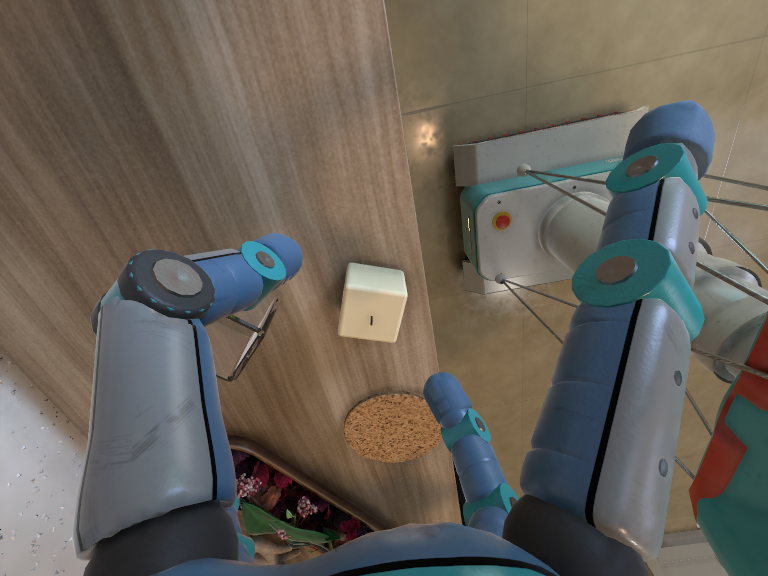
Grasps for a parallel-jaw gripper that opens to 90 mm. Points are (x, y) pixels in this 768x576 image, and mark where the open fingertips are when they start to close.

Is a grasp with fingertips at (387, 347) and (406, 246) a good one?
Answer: Yes

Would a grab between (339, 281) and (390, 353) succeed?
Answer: No

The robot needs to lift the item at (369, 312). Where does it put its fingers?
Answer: [[327, 292], [414, 304]]

